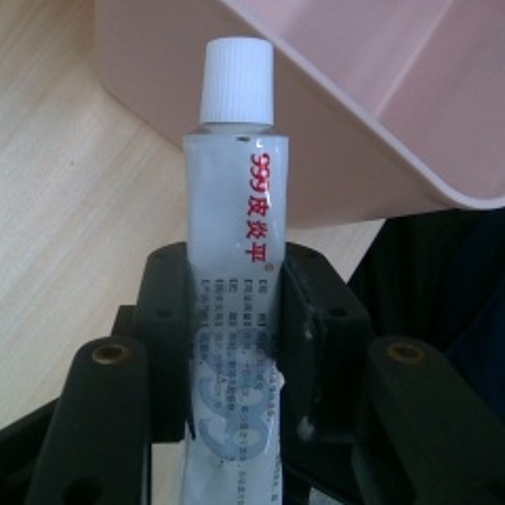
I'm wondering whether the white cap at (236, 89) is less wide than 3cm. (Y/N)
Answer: Y
